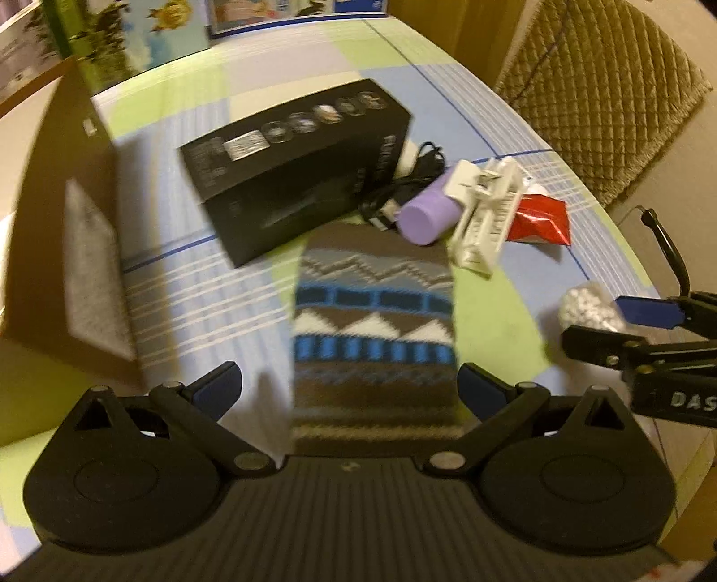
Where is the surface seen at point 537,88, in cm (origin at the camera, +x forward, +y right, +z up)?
(60.6, 44.5, 46.5)

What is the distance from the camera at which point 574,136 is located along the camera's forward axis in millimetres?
574

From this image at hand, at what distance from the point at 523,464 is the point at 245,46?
49.7cm

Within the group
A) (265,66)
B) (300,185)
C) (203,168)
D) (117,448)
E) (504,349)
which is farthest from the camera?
(265,66)

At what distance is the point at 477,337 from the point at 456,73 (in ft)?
1.105

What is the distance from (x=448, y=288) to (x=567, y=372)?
10.8cm

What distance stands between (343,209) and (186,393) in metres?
0.159

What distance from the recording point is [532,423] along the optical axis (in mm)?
76

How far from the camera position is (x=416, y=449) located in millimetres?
143

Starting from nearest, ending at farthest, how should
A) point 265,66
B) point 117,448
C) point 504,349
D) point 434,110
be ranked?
point 117,448, point 504,349, point 434,110, point 265,66

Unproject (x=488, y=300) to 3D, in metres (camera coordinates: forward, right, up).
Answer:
(0.209, 0.091, -0.011)

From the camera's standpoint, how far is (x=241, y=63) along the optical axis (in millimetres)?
327

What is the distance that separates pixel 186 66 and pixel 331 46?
19.1 cm

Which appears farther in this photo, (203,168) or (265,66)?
(265,66)

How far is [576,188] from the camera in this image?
0.890ft

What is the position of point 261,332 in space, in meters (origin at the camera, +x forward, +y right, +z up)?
(0.191, -0.053, -0.029)

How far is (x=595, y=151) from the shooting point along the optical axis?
21.17 inches

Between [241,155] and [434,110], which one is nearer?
[241,155]

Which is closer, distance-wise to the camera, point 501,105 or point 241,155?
point 241,155

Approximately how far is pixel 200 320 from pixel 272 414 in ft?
0.239

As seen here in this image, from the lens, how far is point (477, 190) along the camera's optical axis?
193mm

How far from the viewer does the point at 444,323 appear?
7.12 inches

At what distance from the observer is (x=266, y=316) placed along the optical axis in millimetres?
196
